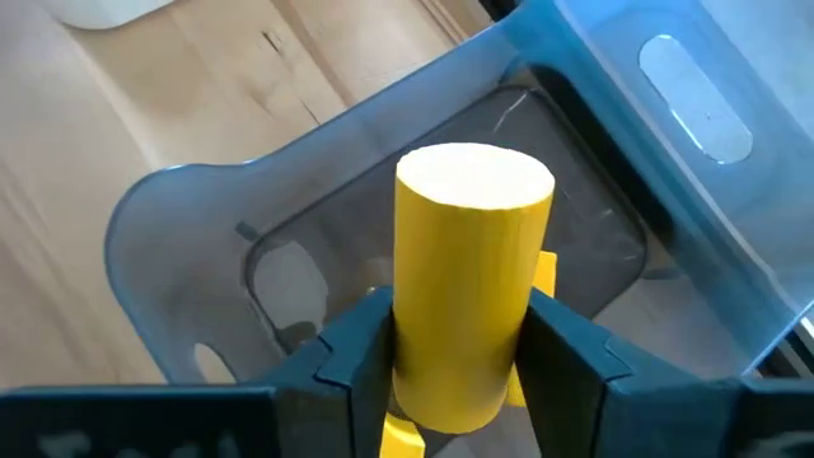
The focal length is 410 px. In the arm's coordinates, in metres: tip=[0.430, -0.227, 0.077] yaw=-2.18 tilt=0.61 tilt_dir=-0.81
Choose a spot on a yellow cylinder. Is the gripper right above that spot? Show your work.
Yellow cylinder: at (469, 286)
Spot straight below the gripper: (454, 300)
Offset right in the image ≈ -0.005 m (measured parallel to the ground, though from here the point appears right of the landing spot)
Offset up in the image ≈ 0.000 m
Image right, in the arm's axes = (cos(yaw), sin(yaw)) = (cos(-2.18), sin(-2.18)) = (-0.572, -0.820)
Image up, in the arm's axes = (-sin(yaw), cos(yaw)) = (0.820, -0.572)
Move = offset right × image right + offset up × image up = -0.005 × (-0.572, -0.820) + 0.000 × (0.820, -0.572) = (0.003, 0.004) m
Goal = tip + move = (0.430, -0.227) + (0.003, 0.004) = (0.433, -0.223) m
Length of the move = √(0.003² + 0.004²) = 0.005 m
Lined up (within 0.02 m)? 0.005 < 0.02, so yes
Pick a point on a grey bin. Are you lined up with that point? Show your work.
Grey bin: at (191, 229)
Spot straight below the gripper: (454, 300)
Offset right in the image ≈ -0.077 m
Offset up in the image ≈ 0.023 m
Image right, in the arm's axes = (cos(yaw), sin(yaw)) = (cos(-2.18), sin(-2.18)) = (-0.572, -0.820)
Image up, in the arm's axes = (-sin(yaw), cos(yaw)) = (0.820, -0.572)
Move = offset right × image right + offset up × image up = -0.077 × (-0.572, -0.820) + 0.023 × (0.820, -0.572) = (0.063, 0.050) m
Goal = tip + move = (0.430, -0.227) + (0.063, 0.050) = (0.493, -0.177) m
Length of the move = √(0.063² + 0.050²) = 0.080 m
Lined up (within 0.02 m)? 0.080 ≥ 0.02, so no
